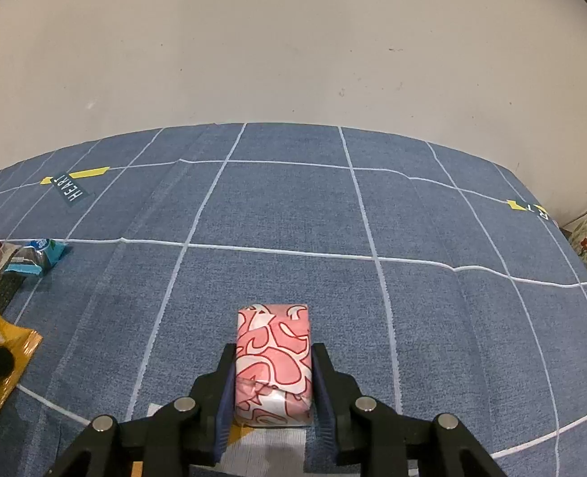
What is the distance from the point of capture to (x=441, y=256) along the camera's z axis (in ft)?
0.59

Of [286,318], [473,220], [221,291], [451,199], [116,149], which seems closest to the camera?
[286,318]

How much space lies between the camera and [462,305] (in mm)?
147

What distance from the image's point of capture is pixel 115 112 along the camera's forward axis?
1.108 ft

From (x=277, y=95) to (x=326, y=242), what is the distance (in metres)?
0.25

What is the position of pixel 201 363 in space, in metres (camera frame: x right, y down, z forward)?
(-0.043, 0.058, 0.115)

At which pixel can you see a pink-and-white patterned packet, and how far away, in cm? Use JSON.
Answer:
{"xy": [273, 354], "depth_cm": 9.8}

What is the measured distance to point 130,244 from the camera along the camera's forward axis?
17.5cm

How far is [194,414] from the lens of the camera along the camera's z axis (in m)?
0.06

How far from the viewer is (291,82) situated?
321 millimetres

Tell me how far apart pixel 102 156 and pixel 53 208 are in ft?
0.39

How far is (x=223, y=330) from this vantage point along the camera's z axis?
0.13 m

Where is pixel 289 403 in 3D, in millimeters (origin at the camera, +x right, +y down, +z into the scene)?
(-1, 59, 87)

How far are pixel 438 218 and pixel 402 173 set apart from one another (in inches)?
2.90

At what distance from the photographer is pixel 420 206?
22.5 cm

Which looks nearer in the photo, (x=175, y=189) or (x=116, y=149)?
(x=175, y=189)

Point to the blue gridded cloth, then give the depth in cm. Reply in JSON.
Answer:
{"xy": [435, 219], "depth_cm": 21.2}

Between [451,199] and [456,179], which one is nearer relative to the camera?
[451,199]

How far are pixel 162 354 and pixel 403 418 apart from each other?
112 mm
